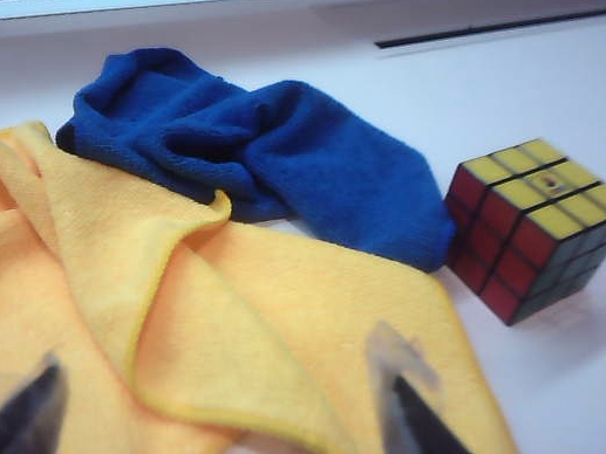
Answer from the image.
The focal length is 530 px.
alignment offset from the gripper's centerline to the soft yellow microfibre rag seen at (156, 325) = Left by 37 mm and down by 78 mm
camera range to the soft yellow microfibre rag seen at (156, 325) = 214 mm
